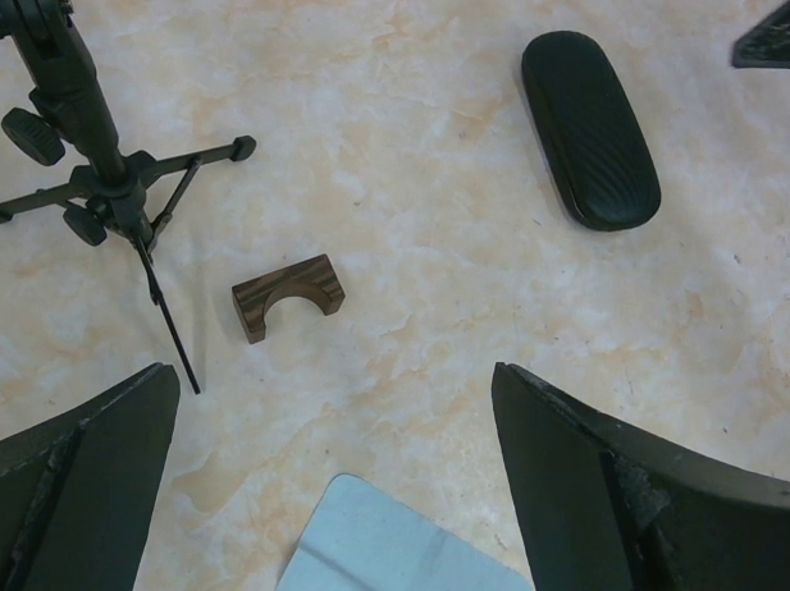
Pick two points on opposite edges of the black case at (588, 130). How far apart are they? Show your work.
Physical span ≈ 6.6 cm
Opposite edges: (543, 147), (632, 114)
Span in the image = sqrt((632 - 543)^2 + (147 - 114)^2) = 95 px
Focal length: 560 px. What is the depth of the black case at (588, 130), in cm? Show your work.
Distance = focal length * physical span / span in the image = 560 * 6.6 / 95 = 38.9 cm
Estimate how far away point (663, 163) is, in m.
0.424
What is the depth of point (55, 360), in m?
0.320
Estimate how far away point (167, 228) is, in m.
0.353
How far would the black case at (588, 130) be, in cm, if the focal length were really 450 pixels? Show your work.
Distance = focal length * physical span / span in the image = 450 * 6.6 / 95 = 31.3 cm
